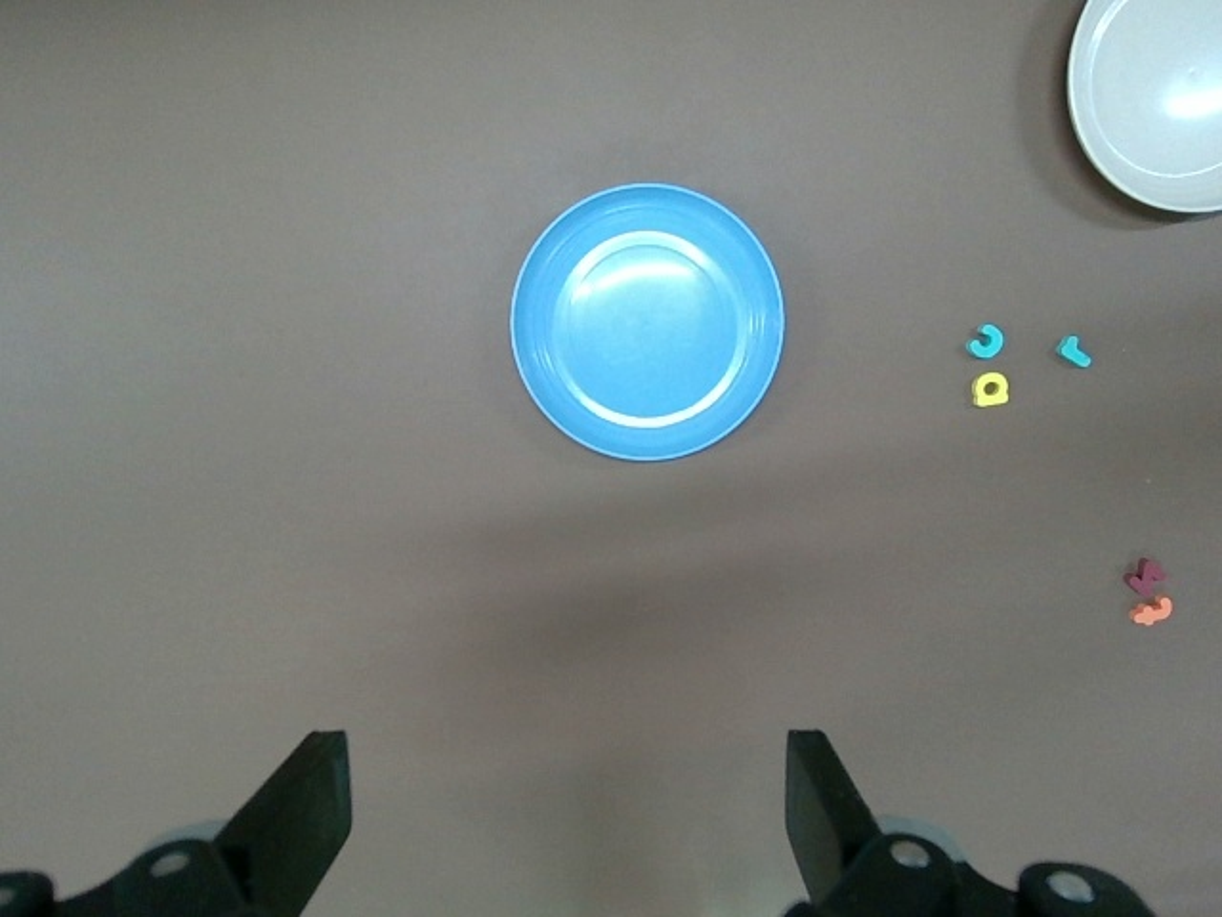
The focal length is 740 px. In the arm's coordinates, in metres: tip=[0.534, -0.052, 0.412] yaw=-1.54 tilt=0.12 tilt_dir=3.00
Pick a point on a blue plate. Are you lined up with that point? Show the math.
Blue plate: at (646, 319)
Spot straight below the gripper: (613, 441)
Offset right in the picture: about 0.026 m
Offset up in the picture: about 0.089 m
Picture right, in the arm's axes = (cos(yaw), sin(yaw)) = (cos(-1.54), sin(-1.54)) = (0.031, -1.000)
Picture up, in the arm's axes = (-sin(yaw), cos(yaw)) = (1.000, 0.031)
Move = offset right * picture right + offset up * picture up = 0.026 * (0.031, -1.000) + 0.089 * (1.000, 0.031) = (0.090, -0.023) m
New position = tip + move = (0.534, -0.052) + (0.090, -0.023) = (0.624, -0.075) m
Length of the move = sqrt(0.090^2 + (-0.023)^2) = 0.093 m
Lined up (within 0.02 m)? 0.093 >= 0.02, so no
